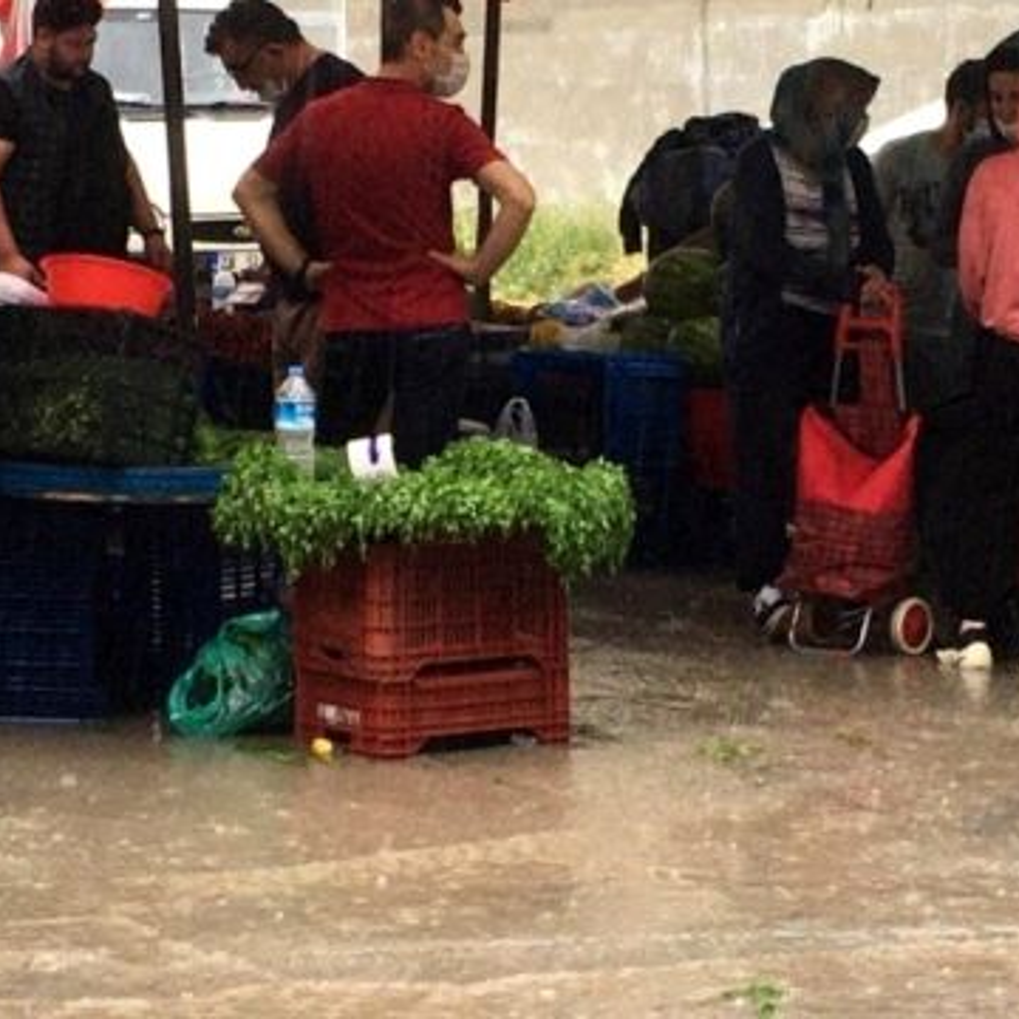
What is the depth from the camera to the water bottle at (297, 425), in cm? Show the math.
Opposite edges: (301, 363), (301, 471)
Actual span across the view ≈ 28.6 cm
Apparent span = 471 - 363 = 108 px
Focal length ≈ 3460 px
Depth = focal length * actual span / apparent span = 3460 * 28.6 / 108 = 916.3 cm
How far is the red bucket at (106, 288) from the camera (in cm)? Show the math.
Opposite edges: (42, 277), (172, 291)
Actual span across the view ≈ 36.8 cm
Apparent span = sqrt((172 - 42)^2 + (291 - 277)^2) = 131 px
Depth = focal length * actual span / apparent span = 3460 * 36.8 / 131 = 972.0 cm
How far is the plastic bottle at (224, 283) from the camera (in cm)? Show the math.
Opposite edges: (224, 252), (221, 308)
Actual span across the view ≈ 25.4 cm
Apparent span = sqrt((224 - 221)^2 + (308 - 252)^2) = 56 px
Depth = focal length * actual span / apparent span = 3460 * 25.4 / 56 = 1569.4 cm
